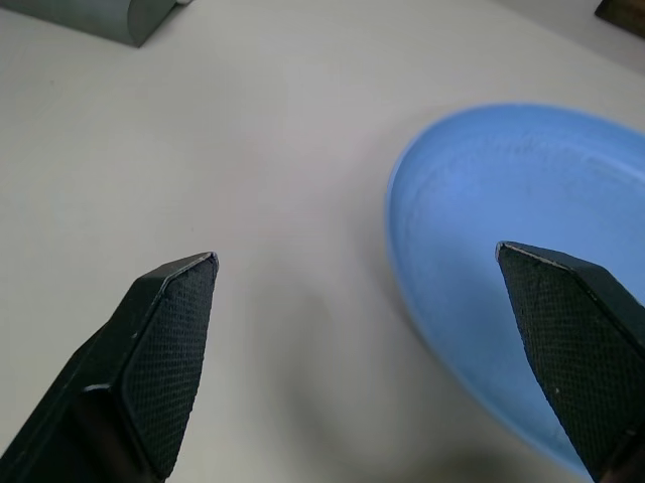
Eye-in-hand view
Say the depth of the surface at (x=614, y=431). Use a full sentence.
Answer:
The surface at (x=614, y=431) sits 2.5 inches from the camera.
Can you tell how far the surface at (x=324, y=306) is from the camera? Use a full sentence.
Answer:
The surface at (x=324, y=306) appears at a camera distance of 6.3 inches.
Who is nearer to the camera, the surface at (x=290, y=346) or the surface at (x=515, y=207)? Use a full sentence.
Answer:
Between the surface at (x=290, y=346) and the surface at (x=515, y=207), the one more in the foreground is the surface at (x=290, y=346).
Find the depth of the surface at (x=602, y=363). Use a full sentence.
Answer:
The surface at (x=602, y=363) sits 2.6 inches from the camera.
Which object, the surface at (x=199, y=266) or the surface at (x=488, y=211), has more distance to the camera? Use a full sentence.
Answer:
Looking at the surface at (x=199, y=266) and the surface at (x=488, y=211), the one further back is the surface at (x=488, y=211).
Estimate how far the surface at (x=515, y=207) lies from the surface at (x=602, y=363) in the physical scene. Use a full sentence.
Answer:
The distance separating the surface at (x=602, y=363) and the surface at (x=515, y=207) is roughly 6.1 inches.
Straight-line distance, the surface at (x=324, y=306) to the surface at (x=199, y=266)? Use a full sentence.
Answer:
The estimated distance from the surface at (x=199, y=266) to the surface at (x=324, y=306) is 3.1 inches.
